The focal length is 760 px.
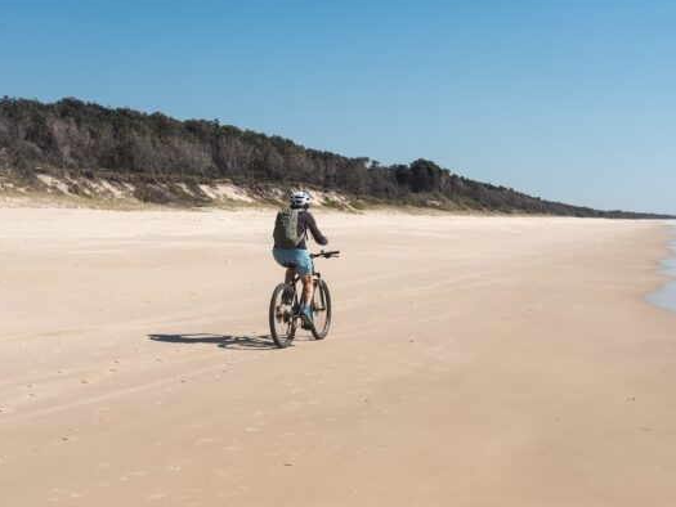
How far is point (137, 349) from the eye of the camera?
29.5 ft

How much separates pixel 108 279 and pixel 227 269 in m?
3.39

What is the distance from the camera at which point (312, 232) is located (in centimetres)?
983

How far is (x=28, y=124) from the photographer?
201 ft

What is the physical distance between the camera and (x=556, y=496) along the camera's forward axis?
4524 mm

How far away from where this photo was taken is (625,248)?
123ft

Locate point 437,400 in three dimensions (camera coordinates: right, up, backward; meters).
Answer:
(0.91, -1.34, -6.85)

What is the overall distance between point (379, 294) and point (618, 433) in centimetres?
911

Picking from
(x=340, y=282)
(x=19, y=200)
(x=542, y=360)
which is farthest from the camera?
(x=19, y=200)

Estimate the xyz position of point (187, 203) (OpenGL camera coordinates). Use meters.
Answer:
(-10.60, 3.51, -56.57)

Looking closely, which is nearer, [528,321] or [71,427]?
[71,427]

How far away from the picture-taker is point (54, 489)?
4.69 m

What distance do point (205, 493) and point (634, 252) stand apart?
3312 cm

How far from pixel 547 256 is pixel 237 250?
12.0m

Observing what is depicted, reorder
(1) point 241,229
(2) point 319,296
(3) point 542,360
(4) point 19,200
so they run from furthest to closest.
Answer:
(4) point 19,200 → (1) point 241,229 → (2) point 319,296 → (3) point 542,360

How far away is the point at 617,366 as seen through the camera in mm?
8555

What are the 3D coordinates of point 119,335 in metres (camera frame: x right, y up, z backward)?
(-2.68, -1.02, -9.87)

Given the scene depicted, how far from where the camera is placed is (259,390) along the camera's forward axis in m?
7.21

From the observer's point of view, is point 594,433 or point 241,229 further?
point 241,229

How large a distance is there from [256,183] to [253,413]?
64909mm

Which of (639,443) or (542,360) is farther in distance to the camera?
(542,360)

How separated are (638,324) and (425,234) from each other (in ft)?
94.7

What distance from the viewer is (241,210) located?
191ft
